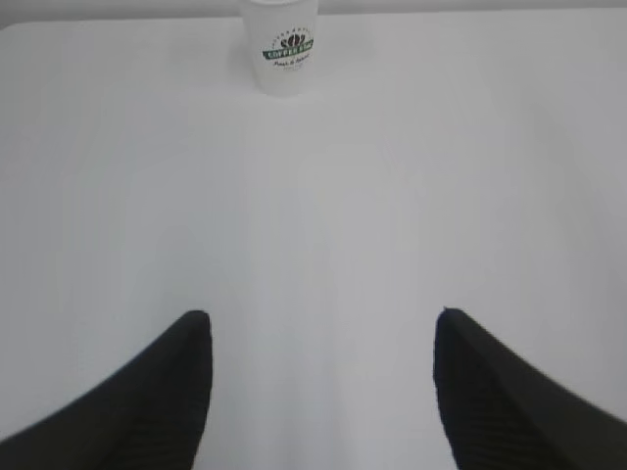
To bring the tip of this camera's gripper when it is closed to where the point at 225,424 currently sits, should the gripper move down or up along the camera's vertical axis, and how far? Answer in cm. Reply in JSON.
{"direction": "down", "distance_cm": 10.3}

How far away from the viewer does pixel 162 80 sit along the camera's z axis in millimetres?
539

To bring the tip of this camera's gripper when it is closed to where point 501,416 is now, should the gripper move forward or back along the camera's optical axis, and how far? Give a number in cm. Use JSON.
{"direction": "back", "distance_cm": 3.8}

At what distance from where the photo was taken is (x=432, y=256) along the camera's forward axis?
0.397 m

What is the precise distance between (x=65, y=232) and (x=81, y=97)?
0.599 feet

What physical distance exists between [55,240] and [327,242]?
0.229 metres

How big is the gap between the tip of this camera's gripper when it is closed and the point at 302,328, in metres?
0.244

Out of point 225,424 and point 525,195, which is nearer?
point 225,424

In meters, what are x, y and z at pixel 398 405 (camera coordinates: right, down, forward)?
(0.057, 0.125, 0.325)

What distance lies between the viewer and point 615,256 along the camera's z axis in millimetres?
398

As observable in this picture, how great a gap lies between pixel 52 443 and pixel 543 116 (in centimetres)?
53.1

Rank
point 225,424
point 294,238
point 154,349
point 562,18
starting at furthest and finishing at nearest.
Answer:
point 562,18
point 294,238
point 225,424
point 154,349

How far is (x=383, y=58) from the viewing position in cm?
56.4

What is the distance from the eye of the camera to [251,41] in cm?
47.8

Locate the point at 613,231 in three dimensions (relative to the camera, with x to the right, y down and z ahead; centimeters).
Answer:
(25.4, 1.0, 41.2)

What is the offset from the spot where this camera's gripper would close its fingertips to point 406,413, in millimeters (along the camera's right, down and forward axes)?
(59, 97, 201)

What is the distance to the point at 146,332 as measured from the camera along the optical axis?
0.358 metres

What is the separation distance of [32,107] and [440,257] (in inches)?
17.38

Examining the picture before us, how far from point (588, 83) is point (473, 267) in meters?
0.292

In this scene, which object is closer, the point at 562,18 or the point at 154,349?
the point at 154,349

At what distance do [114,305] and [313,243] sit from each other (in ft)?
0.534

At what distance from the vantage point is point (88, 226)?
417mm

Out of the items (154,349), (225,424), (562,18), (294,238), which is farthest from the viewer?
(562,18)

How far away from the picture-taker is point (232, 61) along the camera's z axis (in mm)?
562

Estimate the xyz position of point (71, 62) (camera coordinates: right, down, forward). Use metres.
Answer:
(-0.279, -0.181, 0.559)

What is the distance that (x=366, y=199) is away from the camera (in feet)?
1.428
